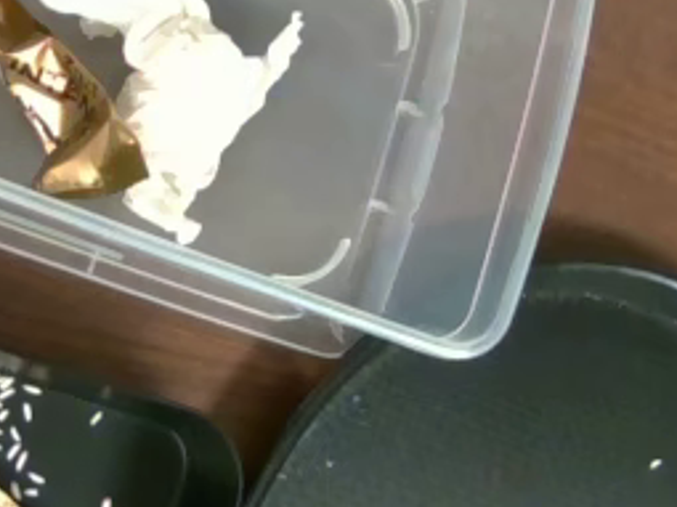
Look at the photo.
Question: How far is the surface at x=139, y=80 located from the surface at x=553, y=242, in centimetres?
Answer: 21.4

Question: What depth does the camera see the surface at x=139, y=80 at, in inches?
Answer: 11.9

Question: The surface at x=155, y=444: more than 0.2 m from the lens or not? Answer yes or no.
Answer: Yes.

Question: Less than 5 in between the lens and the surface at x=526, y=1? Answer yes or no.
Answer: No.

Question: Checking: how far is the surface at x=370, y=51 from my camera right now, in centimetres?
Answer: 38.0

